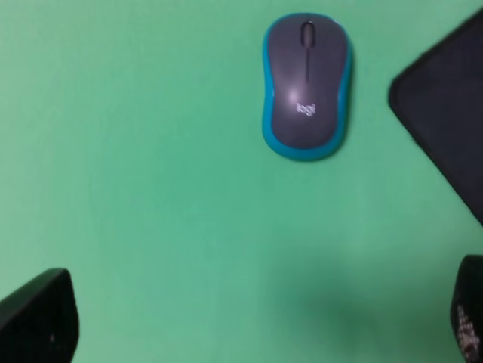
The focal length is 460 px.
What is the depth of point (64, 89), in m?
0.33
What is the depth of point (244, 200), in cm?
33.6
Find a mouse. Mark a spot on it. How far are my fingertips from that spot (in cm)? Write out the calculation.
Where the fingertips would meet: at (257, 295), depth ≈ 12.4 cm
Mouse: at (307, 47), depth ≈ 29.6 cm
Ahead = object depth − fingertip depth = 29.6 − 12.4 = 17.2 cm
Right of the fingertips ≈ 3.7 cm
Down from the fingertips ≈ -11.8 cm
Total distance = √(ahead² + right² + down²) = √(17.2² + 3.7² + (-11.8)²) = 21.2 cm
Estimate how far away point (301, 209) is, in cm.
33.5
